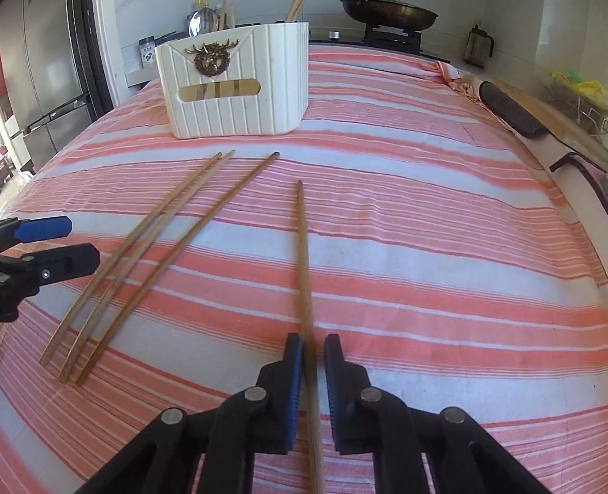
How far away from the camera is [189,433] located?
5.8 centimetres

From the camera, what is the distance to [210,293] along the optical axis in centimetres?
14.5

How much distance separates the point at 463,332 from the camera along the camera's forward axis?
12.5cm

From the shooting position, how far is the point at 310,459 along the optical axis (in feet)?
0.287

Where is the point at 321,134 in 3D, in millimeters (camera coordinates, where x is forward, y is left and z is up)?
(272, -17, 121)

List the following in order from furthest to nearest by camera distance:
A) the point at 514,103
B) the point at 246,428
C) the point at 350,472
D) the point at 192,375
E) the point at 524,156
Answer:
the point at 514,103, the point at 524,156, the point at 192,375, the point at 350,472, the point at 246,428

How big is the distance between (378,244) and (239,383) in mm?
116

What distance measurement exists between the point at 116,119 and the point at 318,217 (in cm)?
50.5

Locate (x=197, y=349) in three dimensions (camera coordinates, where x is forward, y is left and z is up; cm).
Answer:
(12.2, 5.4, -5.0)

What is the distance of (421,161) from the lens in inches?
9.35

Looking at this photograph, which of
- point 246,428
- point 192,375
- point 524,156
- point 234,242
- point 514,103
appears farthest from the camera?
point 514,103

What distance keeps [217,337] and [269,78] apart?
0.760 feet

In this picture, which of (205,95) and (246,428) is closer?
(246,428)

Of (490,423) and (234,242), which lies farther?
(234,242)

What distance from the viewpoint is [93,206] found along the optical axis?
0.695ft

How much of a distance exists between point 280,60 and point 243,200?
146 millimetres

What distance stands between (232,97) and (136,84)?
0.753 meters

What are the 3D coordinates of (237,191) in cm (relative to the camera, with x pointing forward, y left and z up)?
(20.3, 5.1, 4.3)

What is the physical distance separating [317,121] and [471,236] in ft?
0.706

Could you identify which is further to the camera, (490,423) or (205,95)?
(205,95)

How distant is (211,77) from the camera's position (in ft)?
0.744

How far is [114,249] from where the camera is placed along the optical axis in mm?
170

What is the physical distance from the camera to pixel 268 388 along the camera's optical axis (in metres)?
0.078
